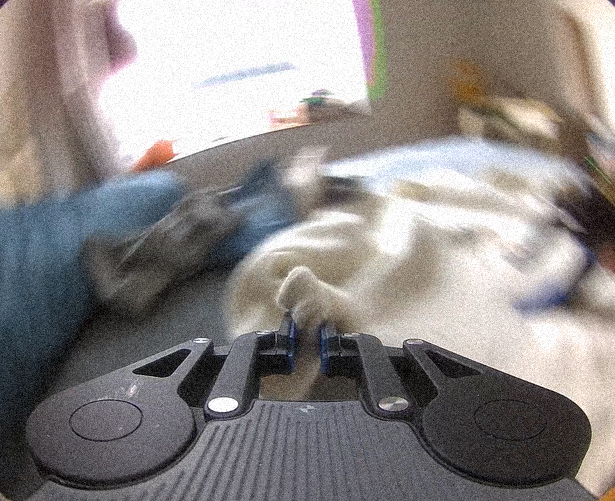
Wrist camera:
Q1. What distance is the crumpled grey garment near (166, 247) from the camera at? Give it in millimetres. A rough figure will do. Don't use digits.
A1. Four hundred thirty-eight millimetres

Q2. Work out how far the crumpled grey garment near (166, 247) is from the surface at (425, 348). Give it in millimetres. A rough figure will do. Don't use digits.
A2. Four hundred forty-eight millimetres

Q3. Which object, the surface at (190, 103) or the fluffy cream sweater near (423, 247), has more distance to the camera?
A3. The surface at (190, 103)

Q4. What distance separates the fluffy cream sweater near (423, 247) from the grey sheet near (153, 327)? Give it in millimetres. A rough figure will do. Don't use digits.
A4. Three hundred sixty-eight millimetres

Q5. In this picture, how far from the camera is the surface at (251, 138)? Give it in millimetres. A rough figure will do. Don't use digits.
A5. One thousand five hundred twenty-eight millimetres

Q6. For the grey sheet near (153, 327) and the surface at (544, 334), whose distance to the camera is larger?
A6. The grey sheet near (153, 327)

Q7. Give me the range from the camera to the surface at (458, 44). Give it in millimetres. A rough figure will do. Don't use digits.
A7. One thousand four hundred seventy-six millimetres

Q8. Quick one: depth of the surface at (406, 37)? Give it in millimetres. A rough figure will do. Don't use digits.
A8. One thousand four hundred thirty-two millimetres

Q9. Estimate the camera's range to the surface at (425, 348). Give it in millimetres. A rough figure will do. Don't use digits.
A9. Eighty-seven millimetres

